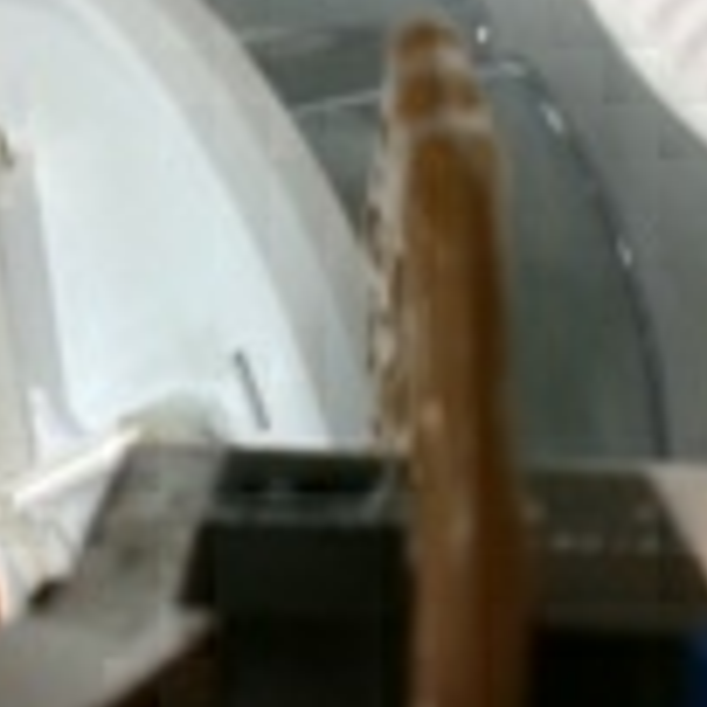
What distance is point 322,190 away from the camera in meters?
0.189

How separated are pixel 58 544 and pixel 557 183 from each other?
0.501 feet

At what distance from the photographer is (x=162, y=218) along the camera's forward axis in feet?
0.717

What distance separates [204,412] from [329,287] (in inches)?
2.07

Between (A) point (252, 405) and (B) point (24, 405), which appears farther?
(B) point (24, 405)

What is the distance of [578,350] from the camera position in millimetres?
250

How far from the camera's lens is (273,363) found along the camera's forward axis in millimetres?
200

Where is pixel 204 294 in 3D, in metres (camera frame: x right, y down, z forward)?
(-0.030, -0.012, 0.215)

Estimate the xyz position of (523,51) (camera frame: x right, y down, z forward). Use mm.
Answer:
(40, -71, 249)

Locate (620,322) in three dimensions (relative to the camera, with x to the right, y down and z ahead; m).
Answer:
(0.062, -0.007, 0.242)

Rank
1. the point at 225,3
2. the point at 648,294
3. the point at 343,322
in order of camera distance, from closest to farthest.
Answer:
1. the point at 343,322
2. the point at 648,294
3. the point at 225,3

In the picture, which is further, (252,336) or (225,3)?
(225,3)

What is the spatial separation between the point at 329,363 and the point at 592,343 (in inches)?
3.50

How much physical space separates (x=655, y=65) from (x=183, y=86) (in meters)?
0.087

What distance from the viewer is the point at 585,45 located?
0.237 m

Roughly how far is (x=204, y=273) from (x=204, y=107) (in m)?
0.039

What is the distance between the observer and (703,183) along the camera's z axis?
0.222 metres

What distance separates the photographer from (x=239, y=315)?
0.208 m

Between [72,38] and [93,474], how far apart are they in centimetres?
9.2

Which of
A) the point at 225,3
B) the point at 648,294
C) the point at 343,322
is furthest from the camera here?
the point at 225,3

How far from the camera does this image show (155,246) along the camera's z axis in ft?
0.732

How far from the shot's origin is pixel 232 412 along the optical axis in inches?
8.51

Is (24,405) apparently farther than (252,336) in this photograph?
Yes
